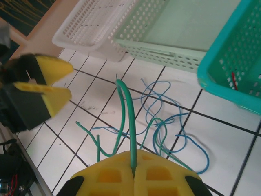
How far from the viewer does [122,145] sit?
332 mm

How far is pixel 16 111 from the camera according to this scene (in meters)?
0.187

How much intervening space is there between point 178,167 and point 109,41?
351mm

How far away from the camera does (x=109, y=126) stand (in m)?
0.372

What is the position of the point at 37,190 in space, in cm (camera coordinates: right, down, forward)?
(-23.0, 22.3, 39.4)

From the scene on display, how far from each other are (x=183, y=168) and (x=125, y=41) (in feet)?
1.053

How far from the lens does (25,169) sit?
1.426ft

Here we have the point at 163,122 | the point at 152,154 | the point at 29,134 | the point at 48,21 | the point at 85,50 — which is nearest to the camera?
the point at 152,154

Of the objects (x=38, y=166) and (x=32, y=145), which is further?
(x=32, y=145)

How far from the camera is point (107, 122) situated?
38.0 centimetres

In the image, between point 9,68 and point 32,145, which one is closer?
point 9,68

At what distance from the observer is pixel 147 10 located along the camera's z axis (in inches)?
16.40

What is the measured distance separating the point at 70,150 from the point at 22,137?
0.845 ft

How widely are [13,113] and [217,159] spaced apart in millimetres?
286

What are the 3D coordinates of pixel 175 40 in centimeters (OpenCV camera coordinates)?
(10.8, -14.3, 38.5)

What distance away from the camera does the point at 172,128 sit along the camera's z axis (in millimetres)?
296

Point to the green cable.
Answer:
[132, 130]

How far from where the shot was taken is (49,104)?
0.642ft
